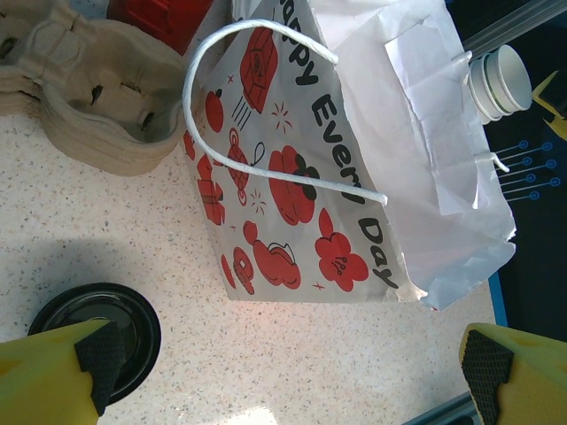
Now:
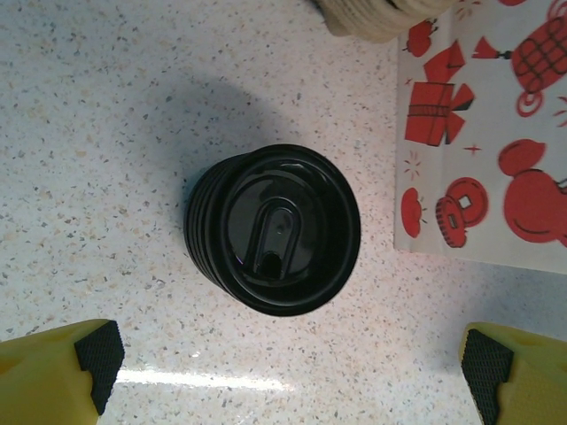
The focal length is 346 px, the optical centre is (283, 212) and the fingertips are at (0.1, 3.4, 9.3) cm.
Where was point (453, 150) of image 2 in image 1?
[226, 228]
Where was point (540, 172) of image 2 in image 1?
[260, 241]
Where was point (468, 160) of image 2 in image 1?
[234, 235]
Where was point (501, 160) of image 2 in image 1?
[245, 234]
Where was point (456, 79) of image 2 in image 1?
[212, 178]
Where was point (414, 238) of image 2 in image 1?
[236, 290]
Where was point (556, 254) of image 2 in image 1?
[286, 292]
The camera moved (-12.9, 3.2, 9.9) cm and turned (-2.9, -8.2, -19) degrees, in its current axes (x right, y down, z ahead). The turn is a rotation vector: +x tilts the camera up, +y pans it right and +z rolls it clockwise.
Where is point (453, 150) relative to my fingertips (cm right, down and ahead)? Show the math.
Match in image 1: (226, 228)
Lens distortion: small
Without the rotation = (226, 228) rotated by (2.9, 8.2, 19) degrees = (276, 200)
Disparity in x = 276 - 453 = -177 px
Pixels from centre = 276 - 283 = -7 px
Depth = (focal length × move right - pixels from centre × move ahead) / disparity = (346 × (-12.9) - (-7) × 9.9) / (-177) = (-4463.4 - (-69.3)) / (-177) = -4394.1 / (-177) = 24.8 cm
Right of the camera = (x - centre x) × depth / focal length = (453 - 283) × 24.8 / 346 = 12.2 cm
Down from the camera = (y - centre y) × depth / focal length = (150 - 212) × 24.8 / 346 = -4.4 cm
From the fingertips = (right, down, depth) - fingertips = (12.2, -4.4, 24.8) - (0.1, 3.4, 9.3) = (12.1, -7.8, 15.5) cm
Between the fingers? no
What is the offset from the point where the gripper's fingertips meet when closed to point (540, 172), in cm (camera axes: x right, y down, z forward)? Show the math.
Match in image 1: (260, 241)
Lens distortion: small
Without the rotation = (260, 241) rotated by (2.9, 8.2, 19) degrees = (303, 223)
Disparity in x = 303 - 540 = -237 px
Pixels from centre = 303 - 283 = 20 px
Depth = (focal length × move right - pixels from centre × move ahead) / disparity = (346 × (-12.9) - 20 × 9.9) / (-237) = (-4463.4 - 198) / (-237) = -4661.4 / (-237) = 19.7 cm
Right of the camera ≈ 14.9 cm
Down from the camera ≈ -2.3 cm
From the fingertips = (right, down, depth) - fingertips = (14.9, -2.3, 19.7) - (0.1, 3.4, 9.3) = (14.8, -5.7, 10.4) cm
Between the fingers? no
